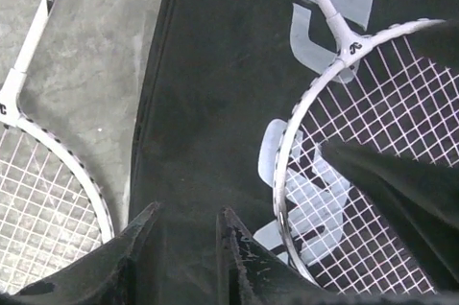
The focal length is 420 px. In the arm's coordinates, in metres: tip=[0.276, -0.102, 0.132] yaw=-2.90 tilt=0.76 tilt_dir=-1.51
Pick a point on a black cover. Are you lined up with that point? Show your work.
Black cover: at (229, 73)
Spot straight below the gripper: (167, 164)
Offset right in the image ≈ 0.040 m
Offset up in the image ≈ 0.057 m
Image right, in the arm's axes = (cos(yaw), sin(yaw)) = (cos(-2.90), sin(-2.90)) = (-0.971, -0.239)
Image up, in the arm's axes = (-sin(yaw), cos(yaw)) = (0.239, -0.971)
Move = offset right * image right + offset up * image up = 0.040 * (-0.971, -0.239) + 0.057 * (0.239, -0.971) = (-0.025, -0.065) m
Target = tip + move = (0.276, -0.102) + (-0.025, -0.065) = (0.251, -0.167) m
Length of the move = sqrt((-0.025)^2 + (-0.065)^2) = 0.070 m
Lined up (within 0.02 m)? 0.070 >= 0.02, so no
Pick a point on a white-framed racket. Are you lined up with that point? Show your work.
White-framed racket: at (404, 106)
Spot straight below the gripper: (167, 164)
Offset right in the image ≈ 0.158 m
Offset up in the image ≈ 0.037 m
Image right, in the arm's axes = (cos(yaw), sin(yaw)) = (cos(-2.90), sin(-2.90)) = (-0.971, -0.239)
Image up, in the arm's axes = (-sin(yaw), cos(yaw)) = (0.239, -0.971)
Move = offset right * image right + offset up * image up = 0.158 * (-0.971, -0.239) + 0.037 * (0.239, -0.971) = (-0.145, -0.074) m
Target = tip + move = (0.276, -0.102) + (-0.145, -0.074) = (0.131, -0.176) m
Length of the move = sqrt((-0.145)^2 + (-0.074)^2) = 0.163 m
Lined up (within 0.02 m)? 0.163 >= 0.02, so no
